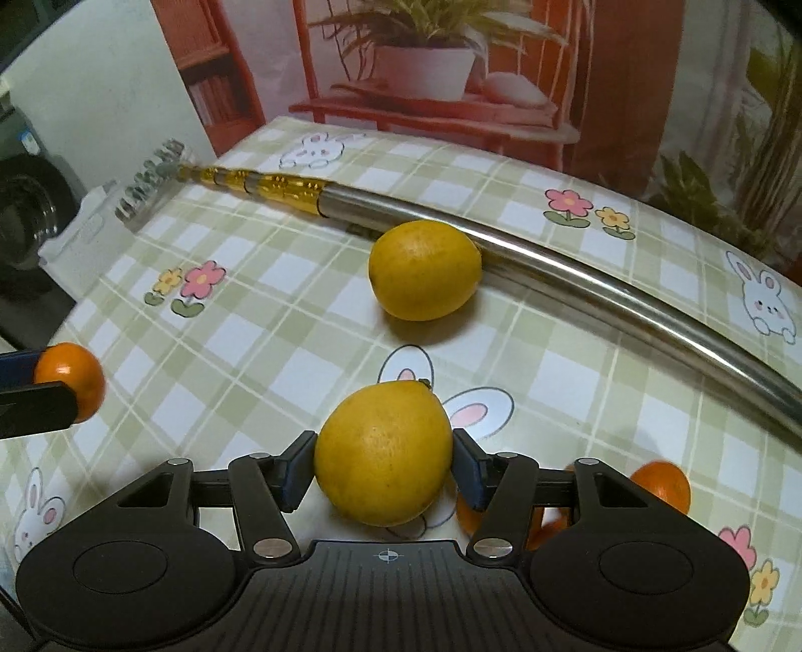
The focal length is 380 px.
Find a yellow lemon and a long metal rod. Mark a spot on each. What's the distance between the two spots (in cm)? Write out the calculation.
Yellow lemon: pixel (382, 449), depth ≈ 11.7 cm
Long metal rod: pixel (533, 266), depth ≈ 20.4 cm
Gap across the image ≈ 11.9 cm
Depth gap = 20.4 - 11.7 = 8.7 cm
Distance = sqrt(gap across the image^2 + depth gap^2) = sqrt(11.9^2 + 8.7^2) = 14.7 cm
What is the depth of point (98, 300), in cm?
29.3
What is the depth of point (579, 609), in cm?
4.0
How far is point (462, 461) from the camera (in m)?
0.118
